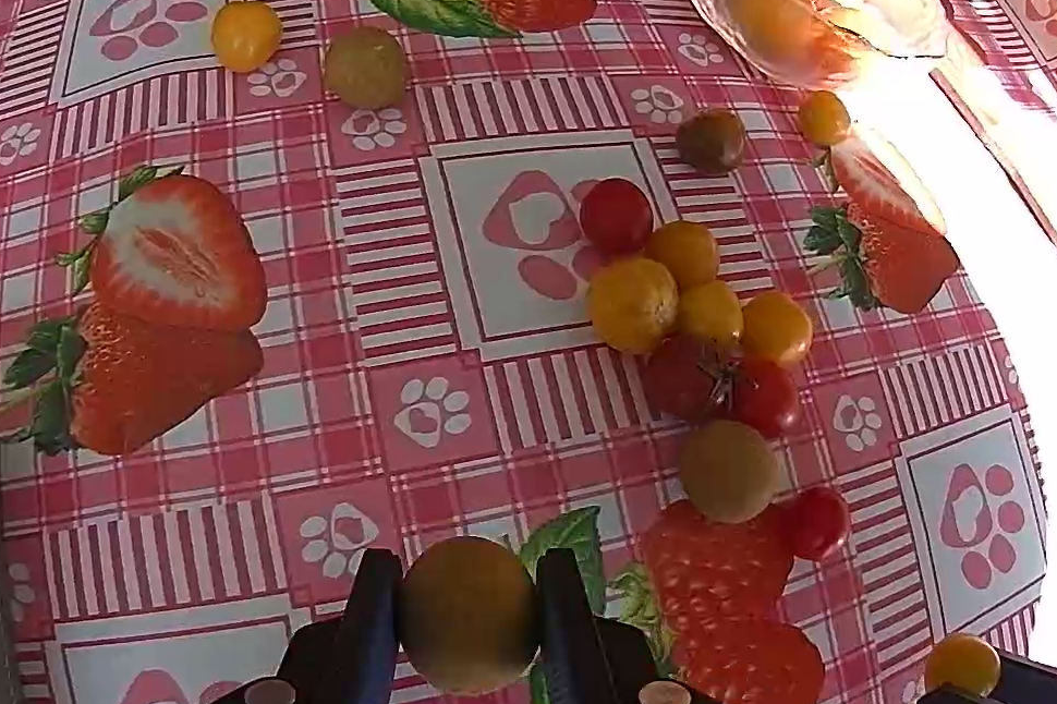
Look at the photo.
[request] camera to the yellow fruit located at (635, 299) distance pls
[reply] 16.2 cm
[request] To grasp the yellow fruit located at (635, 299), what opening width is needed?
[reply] 2.3 cm
